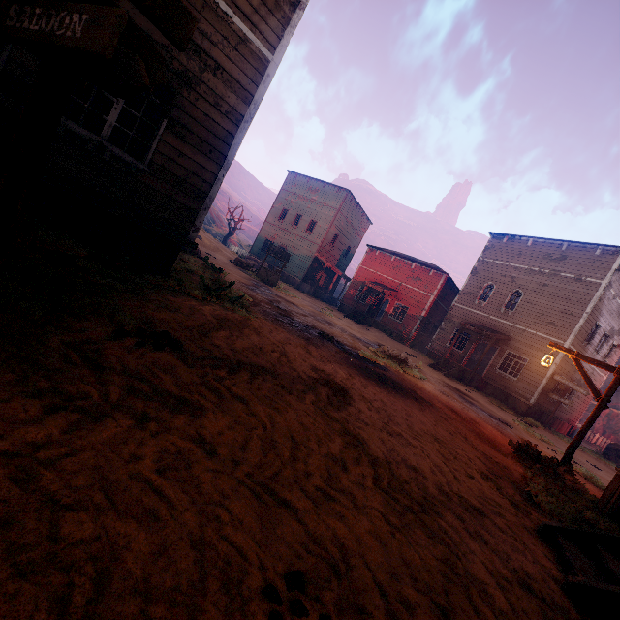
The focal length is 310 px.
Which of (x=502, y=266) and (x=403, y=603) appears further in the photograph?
(x=502, y=266)

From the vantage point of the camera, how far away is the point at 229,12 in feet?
18.1

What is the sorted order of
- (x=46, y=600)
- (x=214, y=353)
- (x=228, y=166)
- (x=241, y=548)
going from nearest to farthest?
(x=46, y=600) < (x=241, y=548) < (x=214, y=353) < (x=228, y=166)

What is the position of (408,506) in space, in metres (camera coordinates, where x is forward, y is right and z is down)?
(2.97, 0.94, 1.88)

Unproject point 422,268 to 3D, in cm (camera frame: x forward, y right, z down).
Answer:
(2695, 981, -358)

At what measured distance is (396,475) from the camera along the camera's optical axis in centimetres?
349

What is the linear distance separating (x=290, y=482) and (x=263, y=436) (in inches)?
22.3

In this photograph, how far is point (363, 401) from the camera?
559 centimetres

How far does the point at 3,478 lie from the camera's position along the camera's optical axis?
1.43 metres

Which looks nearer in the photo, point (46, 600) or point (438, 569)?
point (46, 600)

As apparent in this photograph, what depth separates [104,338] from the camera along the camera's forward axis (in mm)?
3146

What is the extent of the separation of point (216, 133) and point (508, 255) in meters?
23.1

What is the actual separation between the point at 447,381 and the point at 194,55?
17.0m

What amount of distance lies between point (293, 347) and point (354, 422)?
269 cm

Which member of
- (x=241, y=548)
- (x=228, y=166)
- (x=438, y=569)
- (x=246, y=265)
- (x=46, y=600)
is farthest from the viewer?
(x=246, y=265)

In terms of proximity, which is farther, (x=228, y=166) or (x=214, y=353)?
(x=228, y=166)

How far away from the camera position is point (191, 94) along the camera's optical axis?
5676 millimetres

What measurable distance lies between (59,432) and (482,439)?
27.8 ft

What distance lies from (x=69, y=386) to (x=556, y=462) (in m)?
9.10

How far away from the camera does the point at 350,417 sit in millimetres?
4484

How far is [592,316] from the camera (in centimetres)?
1806

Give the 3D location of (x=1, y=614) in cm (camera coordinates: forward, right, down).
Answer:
(105, -104, 103)

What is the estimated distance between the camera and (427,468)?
4074 mm
